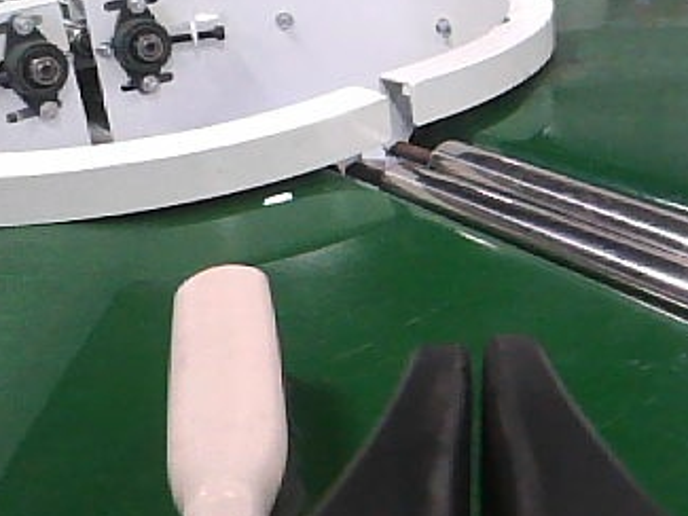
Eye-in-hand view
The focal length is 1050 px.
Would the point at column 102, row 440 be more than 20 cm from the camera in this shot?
yes
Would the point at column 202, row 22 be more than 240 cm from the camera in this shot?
no
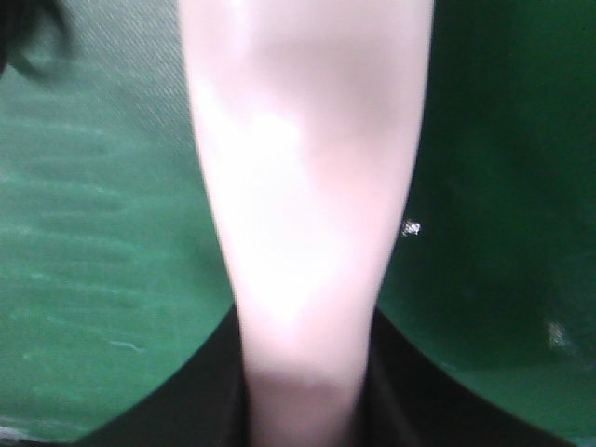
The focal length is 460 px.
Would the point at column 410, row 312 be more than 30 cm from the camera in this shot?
no
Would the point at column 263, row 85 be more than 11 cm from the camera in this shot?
no
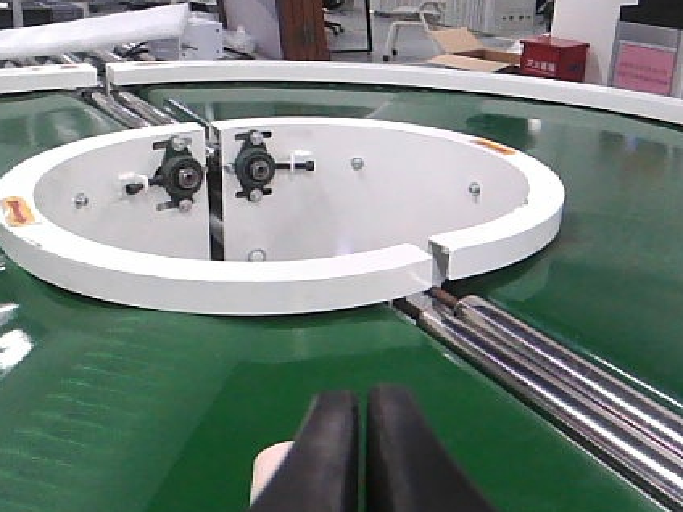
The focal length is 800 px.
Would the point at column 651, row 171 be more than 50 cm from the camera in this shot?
yes
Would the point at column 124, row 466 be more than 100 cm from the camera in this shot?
no
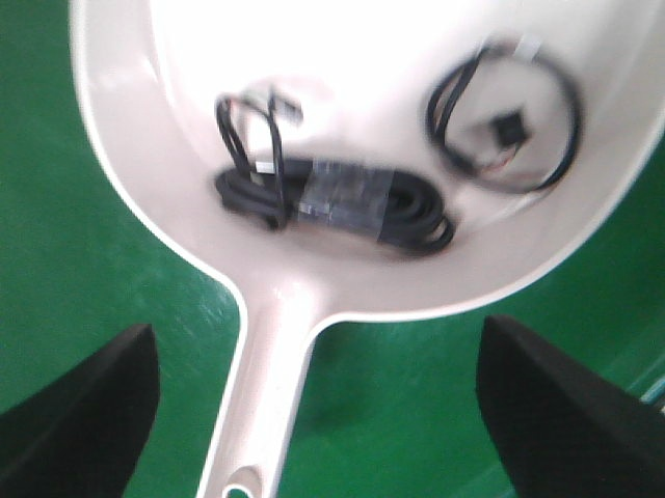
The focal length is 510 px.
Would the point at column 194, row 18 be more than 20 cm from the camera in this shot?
yes
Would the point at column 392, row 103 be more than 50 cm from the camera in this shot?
no
